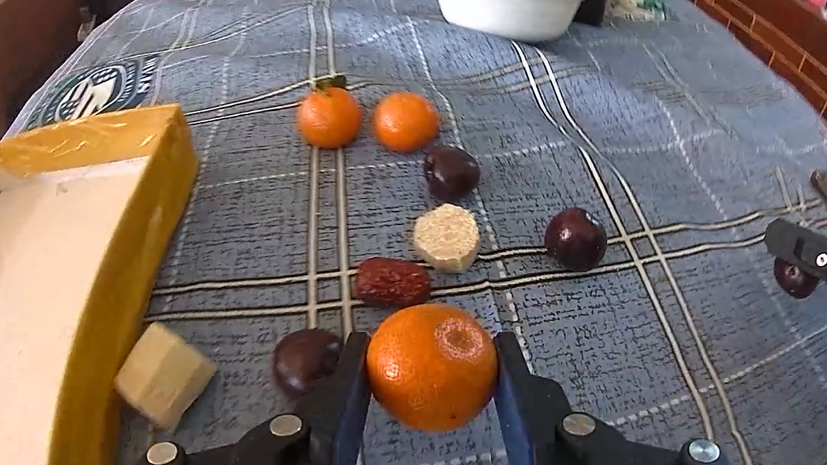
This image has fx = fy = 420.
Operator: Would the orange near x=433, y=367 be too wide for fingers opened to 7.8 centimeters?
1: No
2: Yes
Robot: 1: No
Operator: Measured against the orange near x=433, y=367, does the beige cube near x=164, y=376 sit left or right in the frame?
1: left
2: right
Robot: 1: left
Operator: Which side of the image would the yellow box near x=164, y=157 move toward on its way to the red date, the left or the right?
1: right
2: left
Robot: 1: right
